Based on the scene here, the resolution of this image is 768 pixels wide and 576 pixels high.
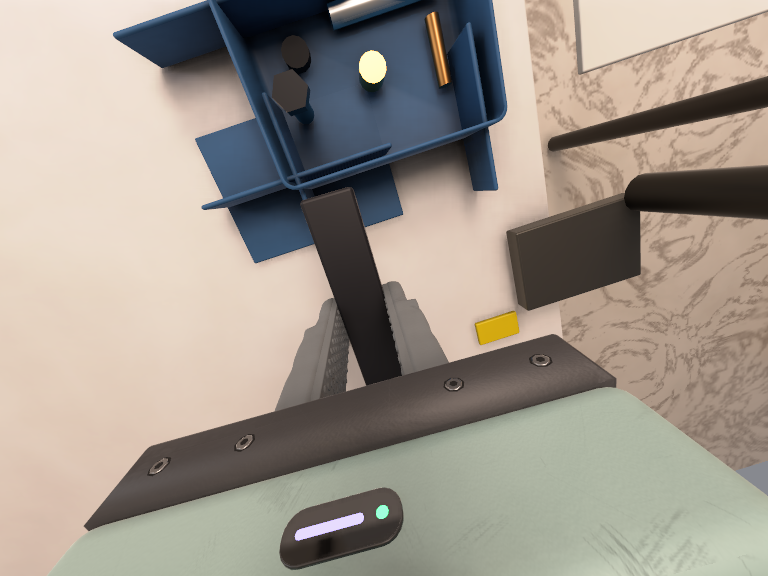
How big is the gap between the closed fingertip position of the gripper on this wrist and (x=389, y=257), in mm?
129

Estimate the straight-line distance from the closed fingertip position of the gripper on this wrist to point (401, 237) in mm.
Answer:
135

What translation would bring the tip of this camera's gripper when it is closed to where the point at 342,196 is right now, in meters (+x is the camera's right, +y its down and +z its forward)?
(-0.009, -0.059, -0.040)

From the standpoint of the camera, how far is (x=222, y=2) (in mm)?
190

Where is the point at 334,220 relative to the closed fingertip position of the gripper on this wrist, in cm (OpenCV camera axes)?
(-1.4, -4.7, -3.6)

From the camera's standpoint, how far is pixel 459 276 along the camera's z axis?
319 millimetres

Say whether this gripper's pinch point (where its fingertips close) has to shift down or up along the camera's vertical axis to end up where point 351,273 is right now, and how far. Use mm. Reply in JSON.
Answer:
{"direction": "up", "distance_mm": 20}

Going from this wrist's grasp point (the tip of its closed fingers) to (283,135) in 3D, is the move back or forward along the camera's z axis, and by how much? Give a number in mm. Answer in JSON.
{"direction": "forward", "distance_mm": 35}

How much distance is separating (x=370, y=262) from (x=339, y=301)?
29 millimetres

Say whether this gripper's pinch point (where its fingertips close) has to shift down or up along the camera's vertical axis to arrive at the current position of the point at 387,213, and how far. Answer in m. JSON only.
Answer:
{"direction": "up", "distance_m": 0.087}

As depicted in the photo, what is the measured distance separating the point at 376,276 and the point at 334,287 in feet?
0.080

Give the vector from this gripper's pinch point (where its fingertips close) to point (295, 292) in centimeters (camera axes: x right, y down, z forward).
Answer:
(-8.3, -0.7, 12.3)

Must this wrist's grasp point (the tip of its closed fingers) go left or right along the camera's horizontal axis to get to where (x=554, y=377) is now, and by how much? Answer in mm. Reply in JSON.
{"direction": "right", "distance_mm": 48}

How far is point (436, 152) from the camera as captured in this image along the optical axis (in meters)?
0.276

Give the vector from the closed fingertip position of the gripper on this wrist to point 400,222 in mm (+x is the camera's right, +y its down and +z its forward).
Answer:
(29, -80, 110)

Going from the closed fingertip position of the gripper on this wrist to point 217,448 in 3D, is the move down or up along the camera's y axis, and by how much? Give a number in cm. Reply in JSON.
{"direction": "down", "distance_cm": 2.5}

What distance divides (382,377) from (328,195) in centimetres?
11.4

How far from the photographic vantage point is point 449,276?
0.318 m

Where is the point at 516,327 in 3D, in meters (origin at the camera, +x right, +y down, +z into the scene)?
(0.157, 0.047, 0.339)

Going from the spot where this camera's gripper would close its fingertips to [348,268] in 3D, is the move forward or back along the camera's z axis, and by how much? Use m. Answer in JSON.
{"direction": "back", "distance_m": 0.027}
